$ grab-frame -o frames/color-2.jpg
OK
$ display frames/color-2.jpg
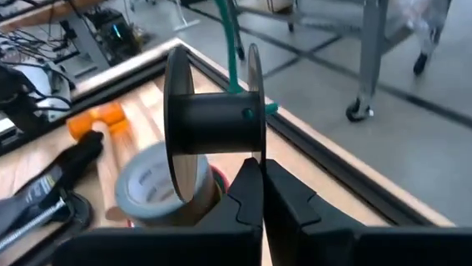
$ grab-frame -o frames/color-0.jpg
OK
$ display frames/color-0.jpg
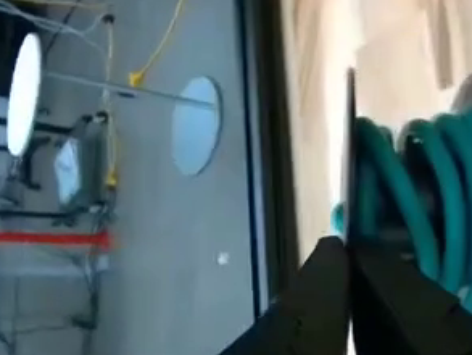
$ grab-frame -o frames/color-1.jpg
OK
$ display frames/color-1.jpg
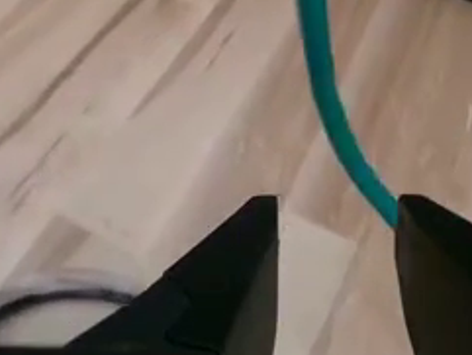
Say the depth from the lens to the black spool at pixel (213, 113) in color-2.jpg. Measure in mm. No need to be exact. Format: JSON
{"answer_mm": 114}
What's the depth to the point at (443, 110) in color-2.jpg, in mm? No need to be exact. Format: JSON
{"answer_mm": 1421}
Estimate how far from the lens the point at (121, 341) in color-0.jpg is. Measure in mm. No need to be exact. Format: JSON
{"answer_mm": 2698}
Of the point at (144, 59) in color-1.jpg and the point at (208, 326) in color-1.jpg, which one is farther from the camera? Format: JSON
{"answer": "point at (144, 59) in color-1.jpg"}
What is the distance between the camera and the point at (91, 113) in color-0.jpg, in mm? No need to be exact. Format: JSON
{"answer_mm": 3340}
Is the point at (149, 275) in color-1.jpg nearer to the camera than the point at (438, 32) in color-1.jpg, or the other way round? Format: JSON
{"answer": "point at (149, 275) in color-1.jpg"}
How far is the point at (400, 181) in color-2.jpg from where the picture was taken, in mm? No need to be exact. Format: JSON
{"answer_mm": 1185}
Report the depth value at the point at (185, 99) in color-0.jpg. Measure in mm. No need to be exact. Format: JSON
{"answer_mm": 2127}
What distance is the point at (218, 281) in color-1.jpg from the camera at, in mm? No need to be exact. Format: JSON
{"answer_mm": 74}
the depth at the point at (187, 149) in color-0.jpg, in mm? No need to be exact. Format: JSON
{"answer_mm": 2195}
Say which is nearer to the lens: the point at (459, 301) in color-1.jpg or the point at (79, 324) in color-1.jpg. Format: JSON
{"answer": "point at (459, 301) in color-1.jpg"}
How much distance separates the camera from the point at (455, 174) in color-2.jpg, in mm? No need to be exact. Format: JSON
{"answer_mm": 1148}
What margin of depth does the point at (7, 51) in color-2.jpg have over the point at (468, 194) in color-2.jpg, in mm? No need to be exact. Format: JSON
{"answer_mm": 735}
